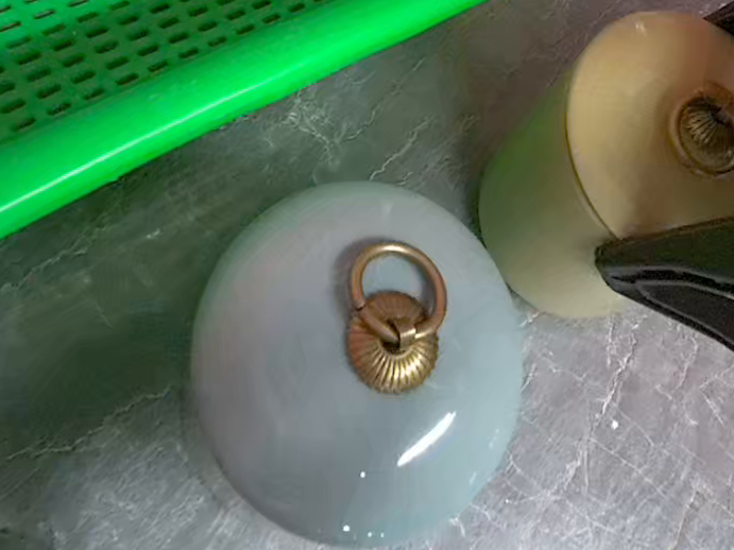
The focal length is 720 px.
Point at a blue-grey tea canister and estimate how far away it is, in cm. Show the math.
Pixel: (359, 350)
Endpoints: (191, 365), (522, 365)
Size in pixels = 522 - 191 = 331 px
Physical size ≈ 7.7 cm
Distance = focal length * physical size / size in pixels = 720 * 7.7 / 331 = 16.7 cm
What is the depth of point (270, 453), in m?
0.149
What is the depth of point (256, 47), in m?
0.169
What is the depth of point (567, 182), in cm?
20.6
